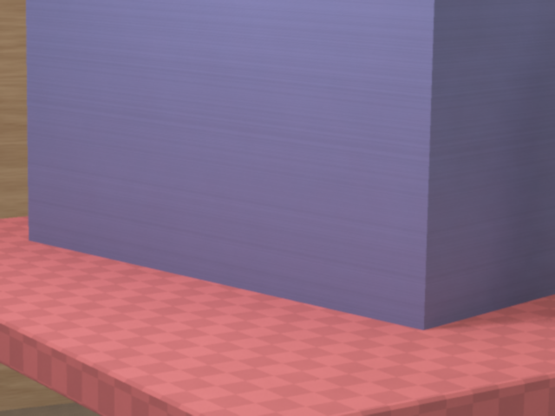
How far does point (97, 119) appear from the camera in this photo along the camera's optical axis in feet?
4.11

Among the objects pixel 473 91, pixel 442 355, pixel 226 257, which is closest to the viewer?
pixel 442 355

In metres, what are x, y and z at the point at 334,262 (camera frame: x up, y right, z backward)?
(-0.036, 0.038, -1.104)

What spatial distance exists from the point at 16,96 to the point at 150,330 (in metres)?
2.82

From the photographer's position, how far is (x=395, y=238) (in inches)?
41.95

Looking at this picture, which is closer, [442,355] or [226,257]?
[442,355]

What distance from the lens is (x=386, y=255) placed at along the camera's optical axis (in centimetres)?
107.2

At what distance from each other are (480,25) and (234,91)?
0.19 metres

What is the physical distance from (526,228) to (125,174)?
30.6 centimetres

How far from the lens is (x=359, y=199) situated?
108.2 cm

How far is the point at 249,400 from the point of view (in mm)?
899

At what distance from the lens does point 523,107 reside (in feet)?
3.63

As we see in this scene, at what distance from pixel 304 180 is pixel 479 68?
141 millimetres

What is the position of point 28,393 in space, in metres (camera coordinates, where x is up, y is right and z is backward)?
(-0.438, -0.590, -3.928)

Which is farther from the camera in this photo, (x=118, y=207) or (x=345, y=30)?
(x=118, y=207)

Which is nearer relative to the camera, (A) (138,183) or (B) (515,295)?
(B) (515,295)

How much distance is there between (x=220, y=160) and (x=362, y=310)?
0.517 ft

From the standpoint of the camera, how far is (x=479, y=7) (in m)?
1.06

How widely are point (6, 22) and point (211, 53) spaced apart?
267.8 centimetres

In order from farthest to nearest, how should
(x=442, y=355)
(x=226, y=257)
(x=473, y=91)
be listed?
(x=226, y=257), (x=473, y=91), (x=442, y=355)

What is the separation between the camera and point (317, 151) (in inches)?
43.40

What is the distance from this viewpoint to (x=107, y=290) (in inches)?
45.48

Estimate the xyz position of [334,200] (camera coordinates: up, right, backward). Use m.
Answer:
(0.005, 0.038, -1.097)
